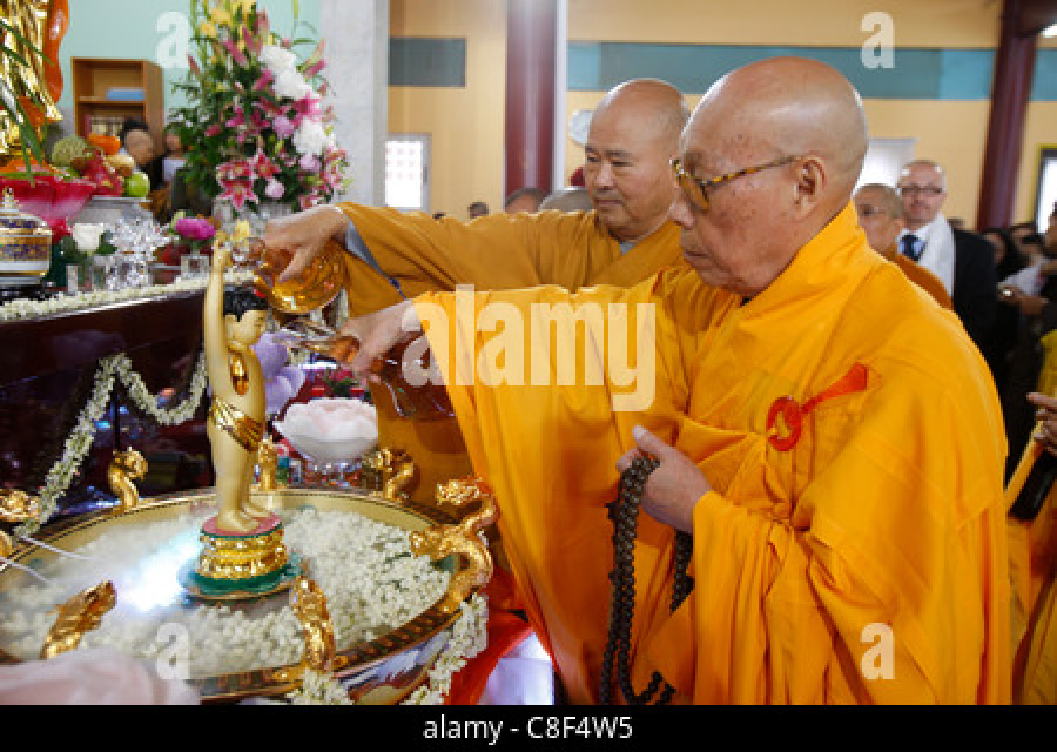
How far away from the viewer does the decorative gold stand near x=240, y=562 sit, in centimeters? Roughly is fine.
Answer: 134 cm
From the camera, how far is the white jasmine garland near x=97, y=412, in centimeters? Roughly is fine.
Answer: 186 cm
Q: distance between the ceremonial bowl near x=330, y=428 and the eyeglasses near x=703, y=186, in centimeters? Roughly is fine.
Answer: 81 cm
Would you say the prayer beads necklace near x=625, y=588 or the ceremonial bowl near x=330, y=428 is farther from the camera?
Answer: The ceremonial bowl
